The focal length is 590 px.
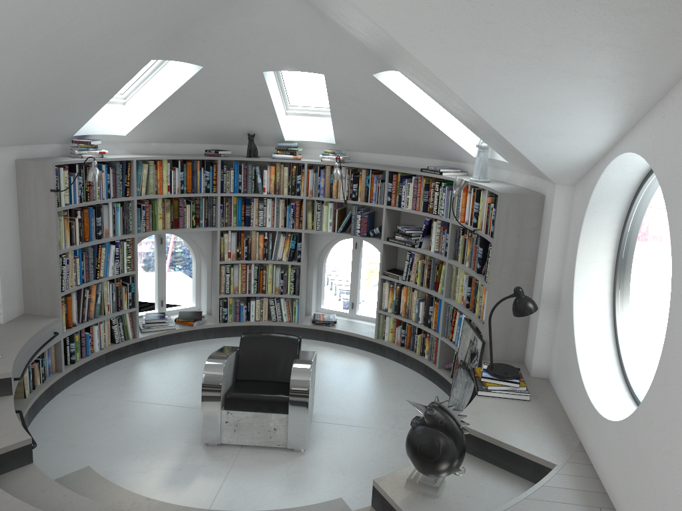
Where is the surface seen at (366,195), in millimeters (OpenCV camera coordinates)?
(274, -448, 6310)

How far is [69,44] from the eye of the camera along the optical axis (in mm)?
3654

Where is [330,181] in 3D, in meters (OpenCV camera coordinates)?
(-0.11, -0.62, 6.46)

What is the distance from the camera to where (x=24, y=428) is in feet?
12.9

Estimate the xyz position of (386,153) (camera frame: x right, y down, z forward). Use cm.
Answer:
(50, -92, 645)

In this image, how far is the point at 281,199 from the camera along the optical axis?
6.60 m

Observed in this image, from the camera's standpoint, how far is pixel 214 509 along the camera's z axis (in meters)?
3.87

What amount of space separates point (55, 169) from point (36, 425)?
2.10 meters

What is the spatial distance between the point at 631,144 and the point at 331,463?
302cm

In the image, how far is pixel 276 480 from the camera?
4210 millimetres

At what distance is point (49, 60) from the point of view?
3710 mm

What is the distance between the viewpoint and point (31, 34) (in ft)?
10.7

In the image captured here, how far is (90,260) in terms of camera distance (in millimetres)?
5529

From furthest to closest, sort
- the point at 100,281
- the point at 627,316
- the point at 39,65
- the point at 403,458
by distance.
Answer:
the point at 627,316 → the point at 100,281 → the point at 403,458 → the point at 39,65

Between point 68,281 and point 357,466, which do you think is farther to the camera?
point 68,281

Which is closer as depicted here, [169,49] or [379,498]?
[379,498]

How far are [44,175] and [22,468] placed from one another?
94.9 inches

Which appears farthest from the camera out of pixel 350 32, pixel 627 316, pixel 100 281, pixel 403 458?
pixel 627 316

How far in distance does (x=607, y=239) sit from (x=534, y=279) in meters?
0.79

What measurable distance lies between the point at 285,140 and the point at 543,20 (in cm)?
455

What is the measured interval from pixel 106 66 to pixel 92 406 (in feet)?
9.31

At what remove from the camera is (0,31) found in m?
3.05

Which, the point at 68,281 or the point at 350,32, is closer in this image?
the point at 350,32
